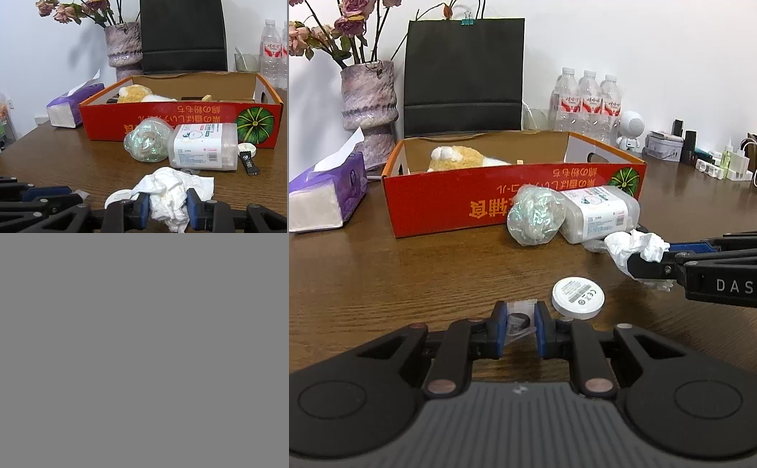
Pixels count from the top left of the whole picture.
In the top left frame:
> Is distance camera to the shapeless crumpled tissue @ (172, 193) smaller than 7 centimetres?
no
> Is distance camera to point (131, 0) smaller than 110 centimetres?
yes
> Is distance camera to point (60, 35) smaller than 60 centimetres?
no
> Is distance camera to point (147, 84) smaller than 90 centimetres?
yes
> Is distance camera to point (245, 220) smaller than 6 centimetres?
no
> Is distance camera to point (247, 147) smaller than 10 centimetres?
no
